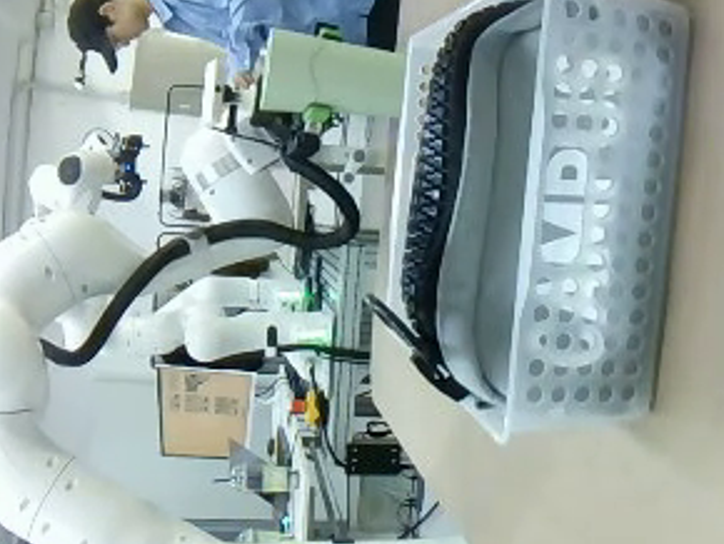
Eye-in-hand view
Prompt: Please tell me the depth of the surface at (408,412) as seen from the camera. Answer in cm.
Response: 89.6cm or so.

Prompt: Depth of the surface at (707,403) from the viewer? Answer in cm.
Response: It's 39.2cm away.

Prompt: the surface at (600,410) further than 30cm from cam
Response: Yes.

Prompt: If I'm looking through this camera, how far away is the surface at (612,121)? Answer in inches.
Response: 15.0in or so.

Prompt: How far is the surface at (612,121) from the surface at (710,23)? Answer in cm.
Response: 7.0cm

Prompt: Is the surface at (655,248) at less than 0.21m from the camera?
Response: No.

